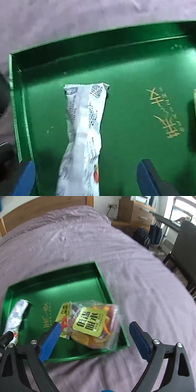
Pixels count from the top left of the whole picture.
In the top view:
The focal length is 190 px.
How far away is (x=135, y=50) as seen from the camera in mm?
253

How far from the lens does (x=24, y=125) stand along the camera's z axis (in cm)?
18.7

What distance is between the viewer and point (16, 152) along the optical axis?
181 mm

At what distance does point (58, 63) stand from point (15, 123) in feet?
0.340

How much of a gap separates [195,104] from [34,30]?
0.239 meters

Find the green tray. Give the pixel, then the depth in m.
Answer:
(145, 36), 0.256 m

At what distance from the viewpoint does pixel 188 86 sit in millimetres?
227

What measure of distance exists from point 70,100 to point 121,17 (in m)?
0.178

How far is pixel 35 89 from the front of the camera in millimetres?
220

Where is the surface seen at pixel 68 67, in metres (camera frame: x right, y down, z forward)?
(-0.036, -0.037, 0.236)

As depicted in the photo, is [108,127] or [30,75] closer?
[108,127]

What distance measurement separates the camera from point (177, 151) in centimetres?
18.2

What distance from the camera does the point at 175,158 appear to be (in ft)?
0.585

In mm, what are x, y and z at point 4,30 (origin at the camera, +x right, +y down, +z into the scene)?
(-146, -111, 269)

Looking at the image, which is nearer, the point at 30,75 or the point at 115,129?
the point at 115,129

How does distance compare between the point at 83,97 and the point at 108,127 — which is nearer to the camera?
the point at 83,97

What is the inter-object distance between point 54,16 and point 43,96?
144 mm

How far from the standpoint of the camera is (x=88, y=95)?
0.174m
